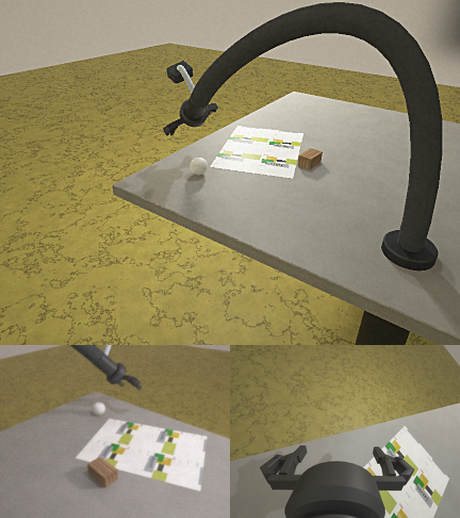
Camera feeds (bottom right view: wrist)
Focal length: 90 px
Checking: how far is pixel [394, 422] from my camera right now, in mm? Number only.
293
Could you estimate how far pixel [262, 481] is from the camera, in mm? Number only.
164
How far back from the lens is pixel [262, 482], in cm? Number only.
16.3
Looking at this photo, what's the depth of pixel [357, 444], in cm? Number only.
23.4
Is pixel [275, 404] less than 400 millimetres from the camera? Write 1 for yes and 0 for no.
0
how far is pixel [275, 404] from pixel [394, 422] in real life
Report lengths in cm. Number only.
116.7
